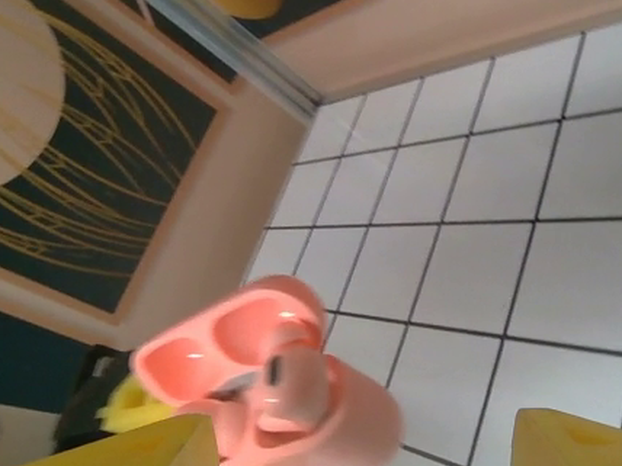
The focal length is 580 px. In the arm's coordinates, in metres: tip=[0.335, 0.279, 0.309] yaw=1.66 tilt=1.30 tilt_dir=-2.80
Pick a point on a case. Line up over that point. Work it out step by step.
Case: pixel (324, 414)
Going straight down, the gripper lands: below the image
Offset right in the image ≈ -0.023 m
Offset up in the image ≈ 0.017 m
Image right, in the arm's axes = (cos(yaw), sin(yaw)) = (cos(1.66), sin(1.66)) = (-0.089, 0.996)
Image up, in the arm's axes = (-sin(yaw), cos(yaw)) = (-0.996, -0.089)
Move = offset right * image right + offset up * image up = -0.023 * (-0.089, 0.996) + 0.017 * (-0.996, -0.089) = (-0.015, -0.024) m
Goal = tip + move = (0.335, 0.279) + (-0.015, -0.024) = (0.320, 0.255) m
Length of the move = sqrt((-0.015)^2 + (-0.024)^2) = 0.028 m
Already lined up (within 0.02 m)? 0.028 >= 0.02, so no
